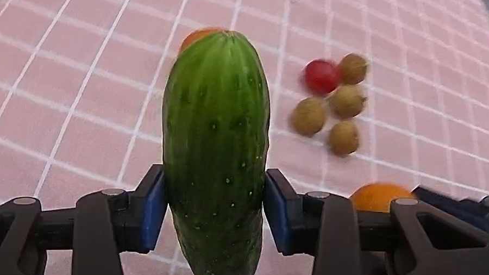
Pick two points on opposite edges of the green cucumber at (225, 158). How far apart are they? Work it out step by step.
True size ≈ 3.3 cm
Edges: (162, 158), (266, 158)
Size in pixels = 266 - 162 = 104 px
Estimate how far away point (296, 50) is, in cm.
36.0
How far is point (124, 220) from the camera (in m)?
0.10
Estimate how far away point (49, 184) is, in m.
0.23
